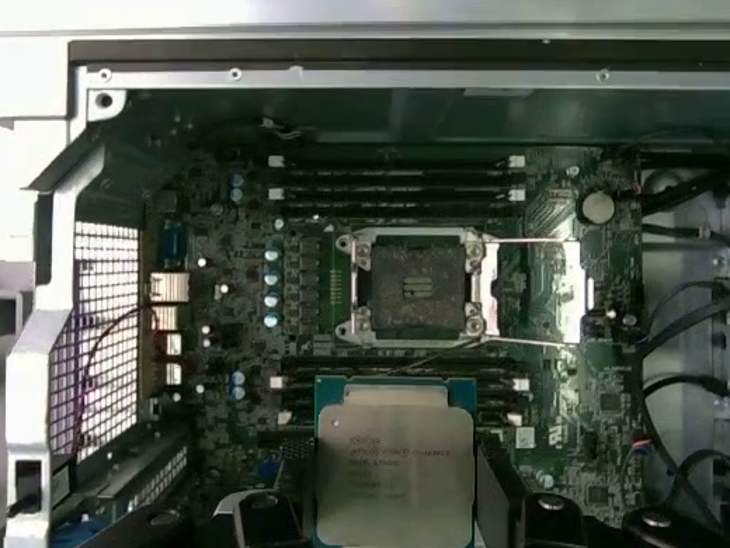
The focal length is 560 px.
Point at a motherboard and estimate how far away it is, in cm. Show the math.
Pixel: (479, 263)
Endpoints: (173, 329), (634, 335)
Size in the image = √((634 - 173)² + (335 - 329)²) = 461 px
Physical size ≈ 28.6 cm
Depth = focal length · physical size / size in the image = 560 · 28.6 / 461 = 34.7 cm
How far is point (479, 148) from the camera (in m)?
0.353
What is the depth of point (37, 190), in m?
0.221
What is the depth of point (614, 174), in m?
0.355
